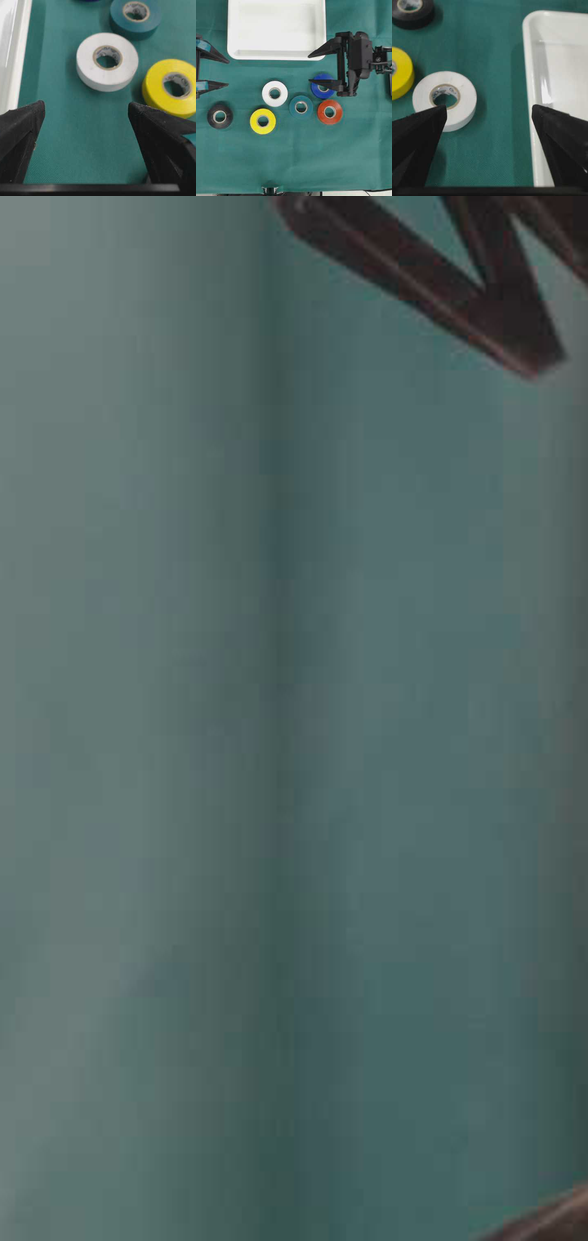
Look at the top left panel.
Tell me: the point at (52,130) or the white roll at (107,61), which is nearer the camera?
the point at (52,130)
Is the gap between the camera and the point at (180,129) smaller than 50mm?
no
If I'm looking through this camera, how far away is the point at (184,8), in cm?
around 39.3cm
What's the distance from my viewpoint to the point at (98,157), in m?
around 0.279m
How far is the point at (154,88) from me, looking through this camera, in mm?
around 305mm
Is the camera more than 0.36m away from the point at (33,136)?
no
